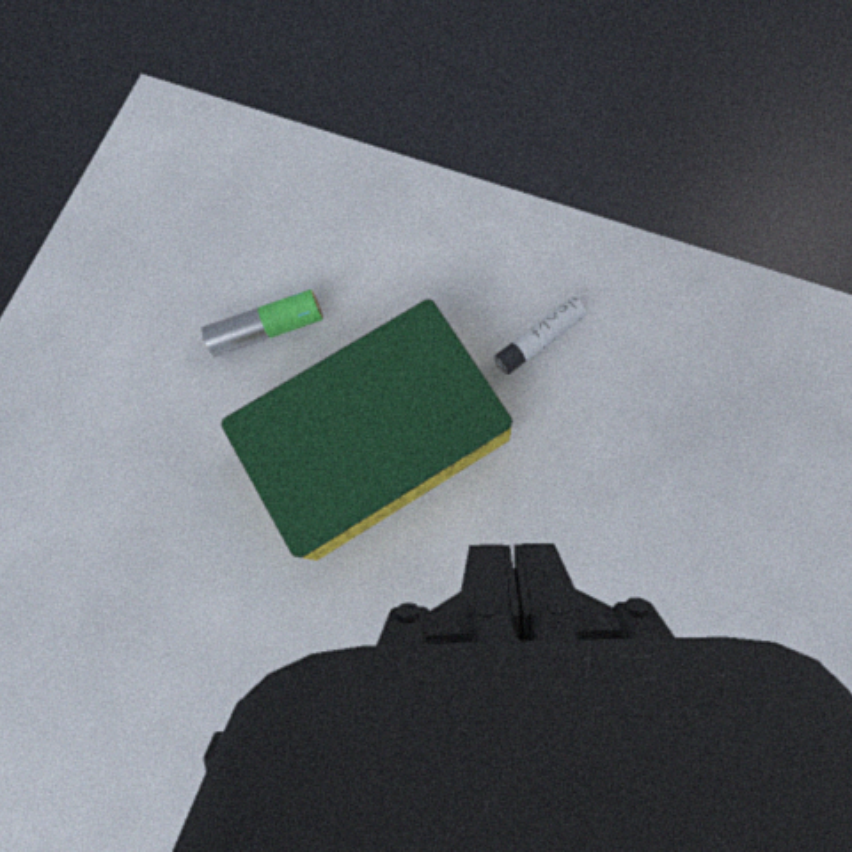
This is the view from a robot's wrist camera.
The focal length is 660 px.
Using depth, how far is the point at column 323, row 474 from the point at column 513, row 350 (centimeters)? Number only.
9.4
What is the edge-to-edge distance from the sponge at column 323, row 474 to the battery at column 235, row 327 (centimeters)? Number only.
2.6
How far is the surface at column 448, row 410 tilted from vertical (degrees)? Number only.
90
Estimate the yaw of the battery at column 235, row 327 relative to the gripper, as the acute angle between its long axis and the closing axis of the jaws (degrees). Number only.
19
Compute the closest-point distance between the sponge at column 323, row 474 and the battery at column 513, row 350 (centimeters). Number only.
1.1
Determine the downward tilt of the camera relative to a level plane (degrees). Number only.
75
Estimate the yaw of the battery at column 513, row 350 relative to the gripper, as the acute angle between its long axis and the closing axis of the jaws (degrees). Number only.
37
